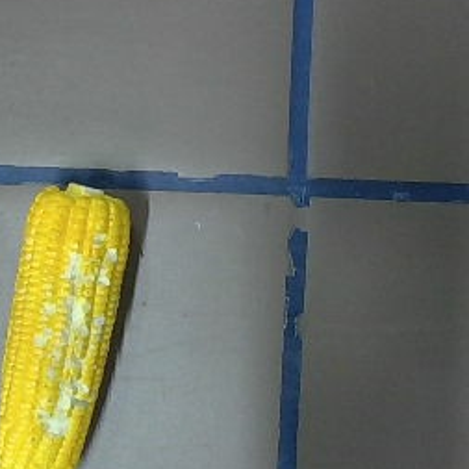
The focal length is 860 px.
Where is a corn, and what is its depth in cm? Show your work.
Location: (78, 227)
Endpoints: (6, 355), (103, 372)
Apparent span = √((103 − 6)² + (372 − 355)²) = 98 px
Physical span ≈ 4.7 cm
Distance from the camera = focal length × physical span / apparent span = 860 × 4.7 / 98 = 41.2 cm
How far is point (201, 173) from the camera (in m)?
0.443
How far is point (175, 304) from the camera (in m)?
0.449
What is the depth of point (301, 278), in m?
0.445
